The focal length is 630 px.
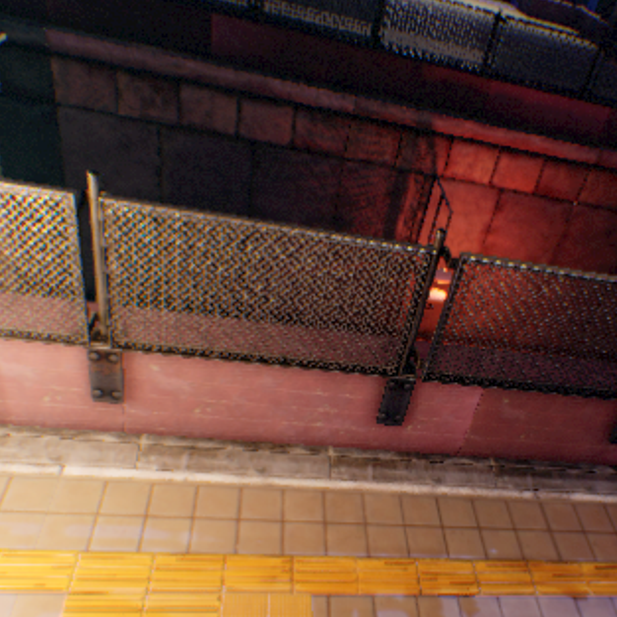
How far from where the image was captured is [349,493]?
5.40 m

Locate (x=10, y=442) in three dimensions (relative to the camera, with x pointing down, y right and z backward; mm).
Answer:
(1121, -2319, -5439)

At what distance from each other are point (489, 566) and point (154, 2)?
506 inches

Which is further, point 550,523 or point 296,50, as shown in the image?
point 296,50

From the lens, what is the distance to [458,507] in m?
5.39

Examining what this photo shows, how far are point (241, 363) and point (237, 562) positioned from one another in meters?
1.56

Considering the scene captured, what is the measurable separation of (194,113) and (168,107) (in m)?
0.52

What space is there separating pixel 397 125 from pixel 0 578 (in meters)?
12.5

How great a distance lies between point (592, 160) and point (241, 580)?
14007 millimetres

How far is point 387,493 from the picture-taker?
214 inches

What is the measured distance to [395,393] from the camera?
210 inches

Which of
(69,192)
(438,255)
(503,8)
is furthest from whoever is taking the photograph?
(503,8)

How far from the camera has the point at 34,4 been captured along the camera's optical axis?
555 inches

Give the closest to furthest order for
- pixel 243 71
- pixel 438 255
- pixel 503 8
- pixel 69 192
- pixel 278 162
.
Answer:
pixel 69 192
pixel 438 255
pixel 243 71
pixel 278 162
pixel 503 8

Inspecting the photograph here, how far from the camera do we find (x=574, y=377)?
512cm

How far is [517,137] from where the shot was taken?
48.5 feet

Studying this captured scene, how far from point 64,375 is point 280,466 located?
1.85 m

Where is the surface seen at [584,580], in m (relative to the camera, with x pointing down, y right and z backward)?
(2.33, 2.37, -4.84)

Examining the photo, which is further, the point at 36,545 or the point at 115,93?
the point at 115,93

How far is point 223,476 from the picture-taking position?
542 cm

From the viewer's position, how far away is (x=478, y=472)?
574 centimetres

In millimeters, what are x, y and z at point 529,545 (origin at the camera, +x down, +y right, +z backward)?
(2093, 1952, -5109)

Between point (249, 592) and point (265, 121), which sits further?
point (265, 121)
